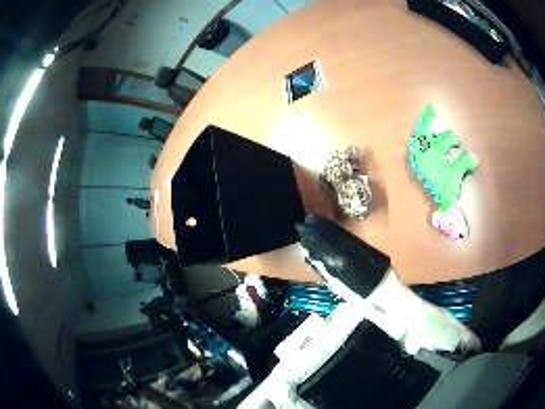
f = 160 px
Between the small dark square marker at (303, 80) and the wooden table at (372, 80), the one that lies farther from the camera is the small dark square marker.
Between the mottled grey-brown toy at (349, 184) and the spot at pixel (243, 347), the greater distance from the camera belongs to the spot at pixel (243, 347).
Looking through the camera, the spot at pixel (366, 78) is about 33 cm away.
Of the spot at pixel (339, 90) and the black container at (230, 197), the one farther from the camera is the spot at pixel (339, 90).
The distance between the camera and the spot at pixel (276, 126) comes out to 54 cm.
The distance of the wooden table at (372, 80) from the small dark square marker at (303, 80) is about 25 cm.
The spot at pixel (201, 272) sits 272 cm from the camera.
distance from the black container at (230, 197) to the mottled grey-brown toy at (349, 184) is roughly 24 cm
